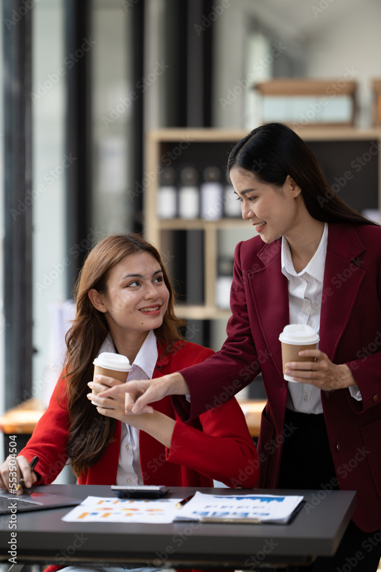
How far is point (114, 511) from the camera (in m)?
3.428
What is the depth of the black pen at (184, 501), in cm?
347.8
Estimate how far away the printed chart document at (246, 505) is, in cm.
340.8
